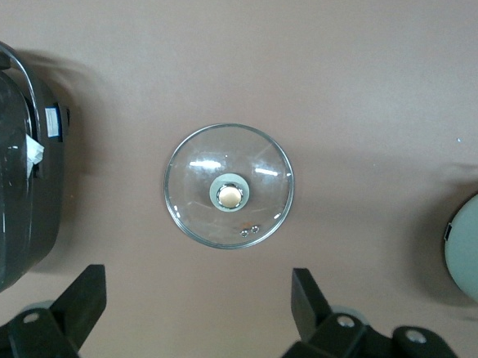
Is the tool tip left of the lid at pixel (228, 185)?
Yep
What advance is still needed to bring the fingertips level with the lid at pixel (228, 185) (inches)? Roughly is fine. Digits only.
15
